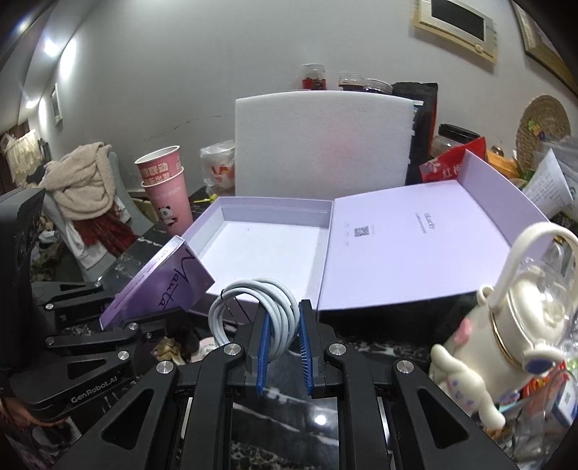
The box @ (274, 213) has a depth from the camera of 40.4 cm.
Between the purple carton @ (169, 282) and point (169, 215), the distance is 26.6 cm.
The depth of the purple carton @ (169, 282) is 14.2 cm.
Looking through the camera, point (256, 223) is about 42.4 cm away.
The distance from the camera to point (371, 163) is 31.9 cm.
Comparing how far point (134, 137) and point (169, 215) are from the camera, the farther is point (134, 137).
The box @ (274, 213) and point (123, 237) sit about 81.1 cm from each other.
